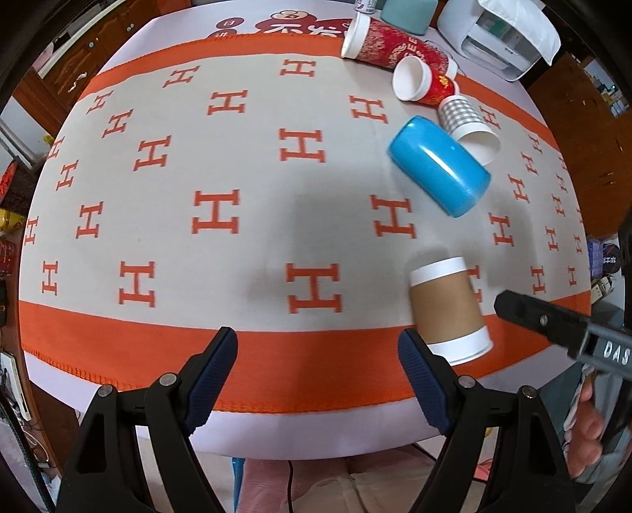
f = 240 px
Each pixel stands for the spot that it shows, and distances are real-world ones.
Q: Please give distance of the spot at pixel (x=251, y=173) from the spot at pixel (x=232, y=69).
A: About 19.8 cm.
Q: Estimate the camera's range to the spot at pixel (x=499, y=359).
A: About 23.4 cm.
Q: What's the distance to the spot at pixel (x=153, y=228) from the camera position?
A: About 20.6 cm.
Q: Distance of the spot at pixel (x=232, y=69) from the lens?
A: About 24.7 cm.
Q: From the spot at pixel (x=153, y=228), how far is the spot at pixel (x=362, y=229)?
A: About 21.2 cm.
